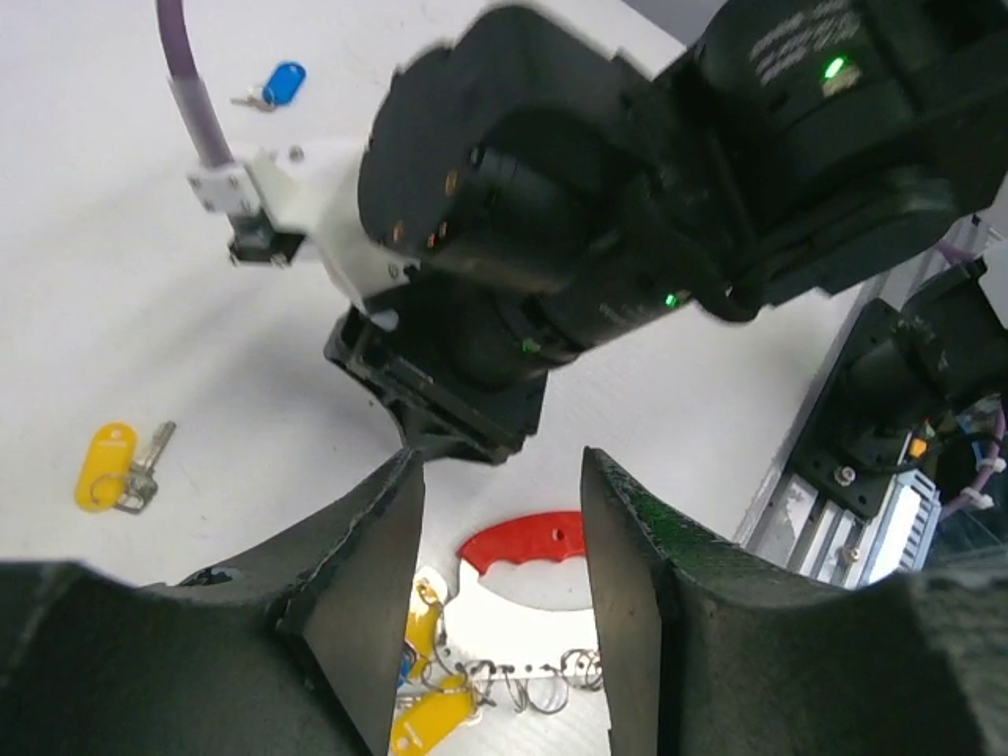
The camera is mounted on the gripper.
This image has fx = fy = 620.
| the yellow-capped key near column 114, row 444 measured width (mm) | 22 |
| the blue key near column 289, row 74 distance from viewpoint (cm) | 47 |
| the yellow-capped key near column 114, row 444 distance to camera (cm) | 33 |
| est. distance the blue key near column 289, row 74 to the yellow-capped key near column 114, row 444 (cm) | 30 |
